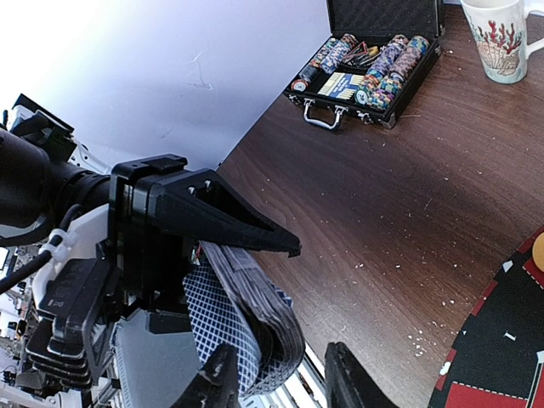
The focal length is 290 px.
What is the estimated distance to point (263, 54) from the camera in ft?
2.277

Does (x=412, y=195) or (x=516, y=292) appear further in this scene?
(x=412, y=195)

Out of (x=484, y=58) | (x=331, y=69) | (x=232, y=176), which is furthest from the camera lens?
(x=232, y=176)

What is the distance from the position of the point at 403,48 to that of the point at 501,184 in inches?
12.07

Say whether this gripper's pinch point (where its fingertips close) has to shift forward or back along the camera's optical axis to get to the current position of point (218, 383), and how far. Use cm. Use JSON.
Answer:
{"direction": "back", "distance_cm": 2.3}

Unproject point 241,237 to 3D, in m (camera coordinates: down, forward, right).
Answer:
(0.018, 0.142, -0.017)

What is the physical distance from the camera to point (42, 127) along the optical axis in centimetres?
17.8

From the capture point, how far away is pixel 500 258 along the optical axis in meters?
0.248

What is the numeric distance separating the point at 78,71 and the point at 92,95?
0.229 ft

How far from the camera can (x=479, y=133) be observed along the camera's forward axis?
0.324m

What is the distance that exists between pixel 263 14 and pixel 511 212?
0.688m

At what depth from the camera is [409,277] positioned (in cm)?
31.2

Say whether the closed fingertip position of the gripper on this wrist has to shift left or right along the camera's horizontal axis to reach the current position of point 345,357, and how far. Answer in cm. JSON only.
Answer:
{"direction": "right", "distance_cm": 1.9}

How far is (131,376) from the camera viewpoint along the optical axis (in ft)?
1.831

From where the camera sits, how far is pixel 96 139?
61.6 cm

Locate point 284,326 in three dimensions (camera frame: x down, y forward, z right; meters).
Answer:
(0.048, 0.103, 0.003)

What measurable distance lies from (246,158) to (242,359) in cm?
57.7

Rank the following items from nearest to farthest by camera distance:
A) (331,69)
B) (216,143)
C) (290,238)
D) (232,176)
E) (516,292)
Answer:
(290,238), (516,292), (331,69), (232,176), (216,143)

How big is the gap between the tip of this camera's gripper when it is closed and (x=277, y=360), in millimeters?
15

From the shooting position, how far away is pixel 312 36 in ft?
2.361

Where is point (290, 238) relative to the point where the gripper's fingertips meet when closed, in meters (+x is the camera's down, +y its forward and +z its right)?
(-0.035, 0.064, 0.006)

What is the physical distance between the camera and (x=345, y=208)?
42.0cm

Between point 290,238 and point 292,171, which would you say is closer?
point 290,238

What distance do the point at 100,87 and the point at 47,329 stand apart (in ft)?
2.211

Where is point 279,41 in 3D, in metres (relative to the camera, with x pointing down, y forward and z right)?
(-0.427, 0.689, 0.008)

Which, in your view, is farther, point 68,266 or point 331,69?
point 331,69

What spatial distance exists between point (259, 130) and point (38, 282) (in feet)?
2.075
